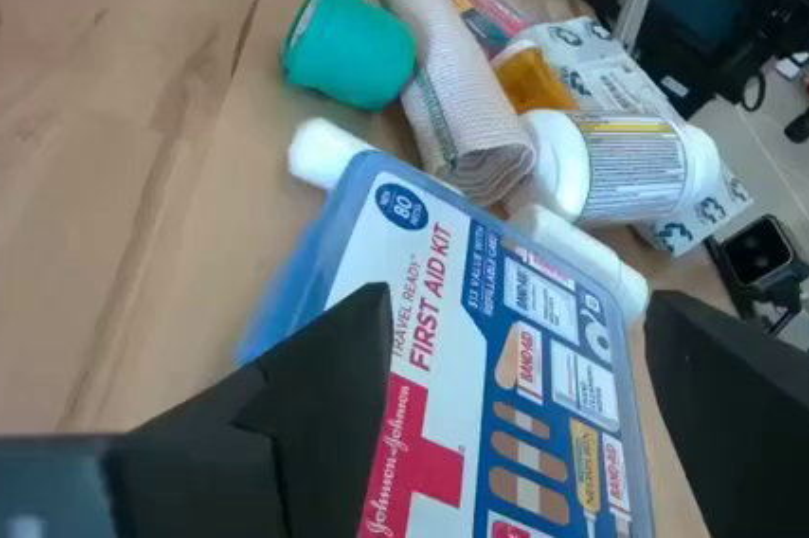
Prompt: How far am I from the beige roll at column 478, row 150, measured at the fingertips? Measure in inches. Answer in a sentence.
Response: The gap is 8.8 inches.

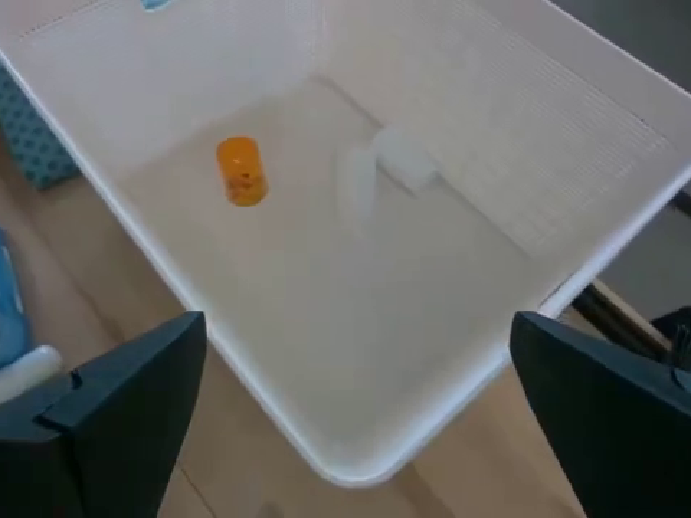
Prompt: How far am I from the white tube at column 30, row 371, measured at the fingertips? Measure in inches. Answer in a sentence.
Response: The gap is 15.4 inches.

